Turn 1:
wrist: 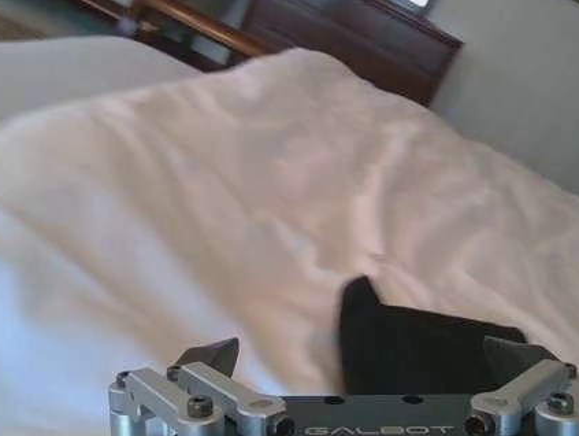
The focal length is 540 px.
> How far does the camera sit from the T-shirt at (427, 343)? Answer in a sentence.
Measured from the camera, the T-shirt at (427, 343) is 0.35 m away.
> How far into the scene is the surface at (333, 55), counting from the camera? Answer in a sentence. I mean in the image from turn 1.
The camera sees the surface at (333, 55) at a depth of 2.91 m.
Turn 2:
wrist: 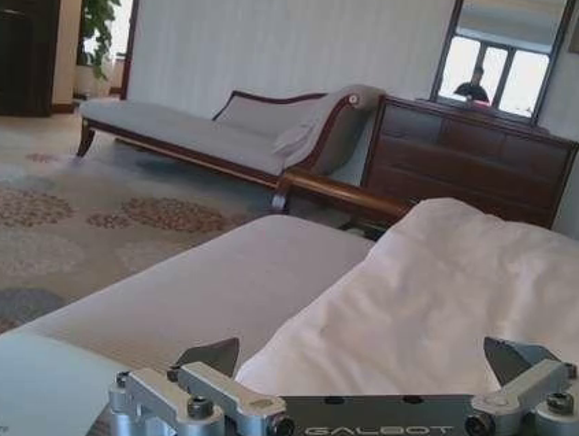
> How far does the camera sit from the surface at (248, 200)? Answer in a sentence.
Judging by eye, the surface at (248, 200) is 3.49 m from the camera.
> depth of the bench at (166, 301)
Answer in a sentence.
From where the picture was taken, the bench at (166, 301) is about 1.07 m away.
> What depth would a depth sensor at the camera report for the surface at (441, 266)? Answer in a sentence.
From where the picture was taken, the surface at (441, 266) is about 1.02 m away.
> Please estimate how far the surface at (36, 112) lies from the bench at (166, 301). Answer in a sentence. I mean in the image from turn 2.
A straight line from the surface at (36, 112) to the bench at (166, 301) would be 4.01 m long.
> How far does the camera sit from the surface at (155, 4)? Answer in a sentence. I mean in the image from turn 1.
In camera coordinates, the surface at (155, 4) has a depth of 1.58 m.
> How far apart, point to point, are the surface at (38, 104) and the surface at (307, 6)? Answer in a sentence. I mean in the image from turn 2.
In the real scene, the surface at (38, 104) and the surface at (307, 6) are separated by 2.35 m, point to point.
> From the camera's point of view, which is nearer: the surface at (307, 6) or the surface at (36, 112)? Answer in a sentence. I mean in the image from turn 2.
Comparing the surface at (307, 6) and the surface at (36, 112), the smaller distance from the camera belongs to the surface at (307, 6).
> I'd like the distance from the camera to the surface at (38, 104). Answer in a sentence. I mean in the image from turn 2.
The picture puts the surface at (38, 104) at a depth of 4.51 m.
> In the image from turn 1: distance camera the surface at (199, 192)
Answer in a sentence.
The distance between the lens and the surface at (199, 192) is 0.40 m.
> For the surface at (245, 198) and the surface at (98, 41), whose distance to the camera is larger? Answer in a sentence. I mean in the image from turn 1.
Of the surface at (245, 198) and the surface at (98, 41), the one sitting further away is the surface at (98, 41).
